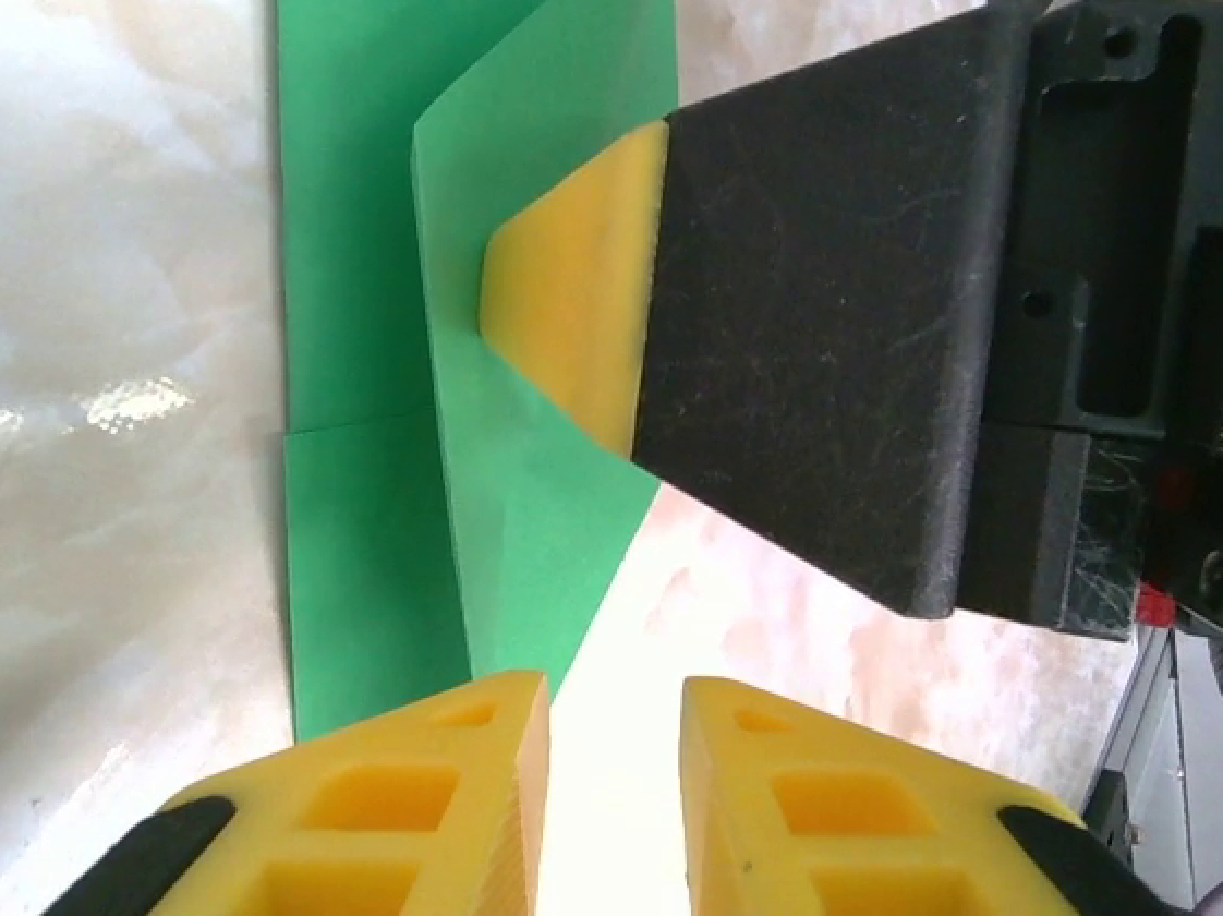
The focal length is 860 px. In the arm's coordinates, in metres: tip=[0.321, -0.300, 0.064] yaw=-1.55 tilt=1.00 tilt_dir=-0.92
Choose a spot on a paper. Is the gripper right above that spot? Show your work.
Paper: pixel (365, 197)
Spot straight below the gripper: (361, 650)
Error right in the image ~ -0.002 m
Error up in the image ~ 0.066 m
Image right, in the arm's axes = (cos(yaw), sin(yaw)) = (cos(-1.55), sin(-1.55)) = (0.021, -1.000)
Image up, in the arm's axes = (-sin(yaw), cos(yaw)) = (1.000, 0.021)
Move = error right * image right + error up * image up = -0.002 * (0.021, -1.000) + 0.066 * (1.000, 0.021) = (0.066, 0.003) m
Goal = tip + move = (0.321, -0.300) + (0.066, 0.003) = (0.387, -0.297) m
Distance to move = sqrt(0.066**2 + 0.003**2) = 0.066 m
Lined up (within 0.02 m)? 0.066 >= 0.02, so no
